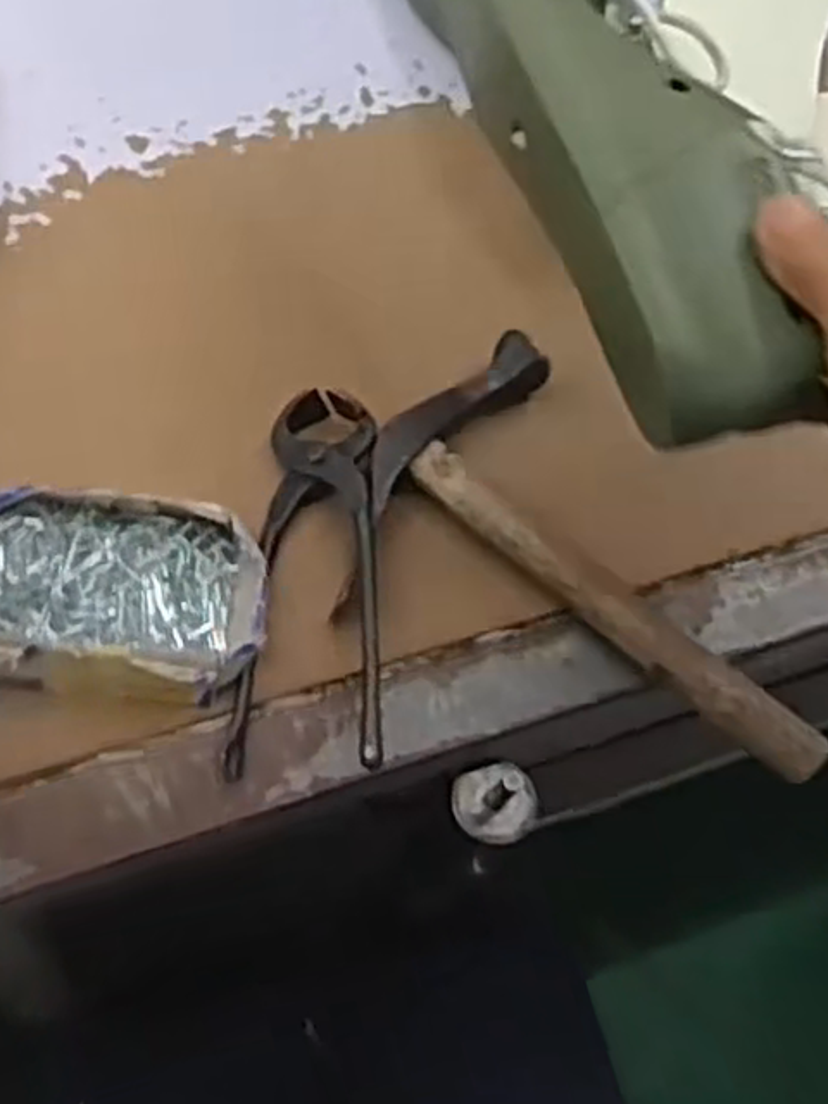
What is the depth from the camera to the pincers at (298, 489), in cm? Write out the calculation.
Edge pixels: (362, 404), (362, 763)
Real size across the view ≈ 15.0 cm
Apparent size = 763 - 404 = 359 px
Focal length ≈ 1190 px
Distance = focal length · real size / apparent size = 1190 · 15.0 / 359 = 49.7 cm
